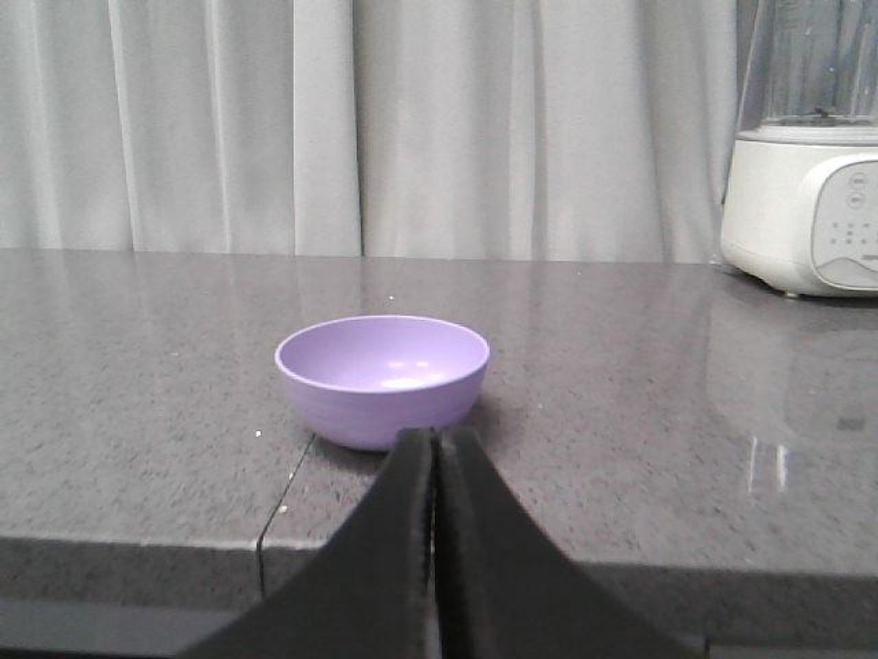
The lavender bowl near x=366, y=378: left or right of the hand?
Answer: left
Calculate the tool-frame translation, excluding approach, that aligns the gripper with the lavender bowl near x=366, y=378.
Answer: 4.6 centimetres left; 14.5 centimetres down
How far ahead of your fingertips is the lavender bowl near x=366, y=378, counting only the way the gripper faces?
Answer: around 32.4 centimetres
